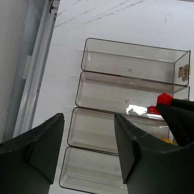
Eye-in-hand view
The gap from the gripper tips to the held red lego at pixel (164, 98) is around 15.9 cm.
